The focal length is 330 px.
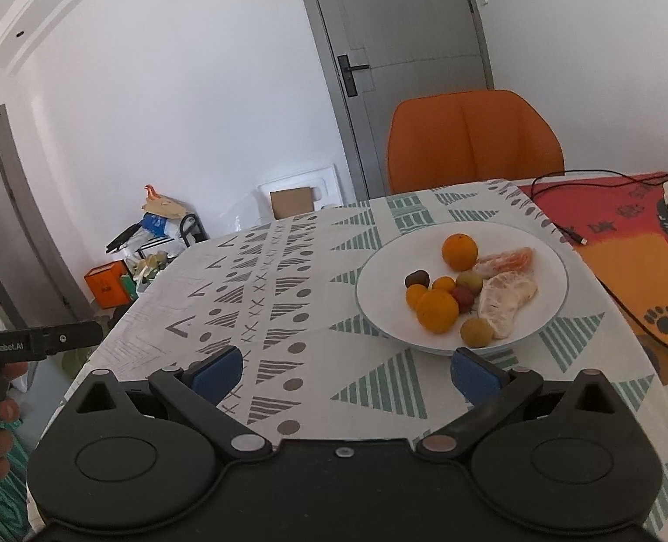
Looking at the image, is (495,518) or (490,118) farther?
(490,118)

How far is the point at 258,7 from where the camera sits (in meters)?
1.280

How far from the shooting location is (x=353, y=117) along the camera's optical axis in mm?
1585

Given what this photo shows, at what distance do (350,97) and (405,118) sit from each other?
0.945 meters

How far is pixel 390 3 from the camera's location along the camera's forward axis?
1.229 metres

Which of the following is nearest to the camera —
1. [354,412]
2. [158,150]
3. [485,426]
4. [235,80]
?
[485,426]

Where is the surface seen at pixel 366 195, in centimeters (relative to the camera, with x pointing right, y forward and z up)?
(17.9, 180.1, 42.3)

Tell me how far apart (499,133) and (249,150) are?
1.400 m

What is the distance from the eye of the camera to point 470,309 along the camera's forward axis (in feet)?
0.937

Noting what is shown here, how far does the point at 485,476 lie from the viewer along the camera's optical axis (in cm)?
4.3

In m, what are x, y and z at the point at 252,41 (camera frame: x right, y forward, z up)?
(-0.450, 1.393, 1.227)

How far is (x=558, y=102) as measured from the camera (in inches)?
34.41

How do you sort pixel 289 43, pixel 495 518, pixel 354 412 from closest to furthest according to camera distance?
pixel 495 518
pixel 354 412
pixel 289 43

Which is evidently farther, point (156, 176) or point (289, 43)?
point (156, 176)

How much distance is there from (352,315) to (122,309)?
243.3 cm

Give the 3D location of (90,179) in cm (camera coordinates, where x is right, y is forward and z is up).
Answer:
(-179.3, 183.4, 66.9)

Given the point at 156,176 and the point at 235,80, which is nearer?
the point at 235,80

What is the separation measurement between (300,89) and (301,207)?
664 mm

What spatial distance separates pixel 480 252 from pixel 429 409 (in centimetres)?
19.6

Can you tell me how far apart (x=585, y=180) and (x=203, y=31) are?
6.242 feet

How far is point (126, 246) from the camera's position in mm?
1852

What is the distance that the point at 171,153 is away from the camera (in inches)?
68.79

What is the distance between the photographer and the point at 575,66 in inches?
26.60
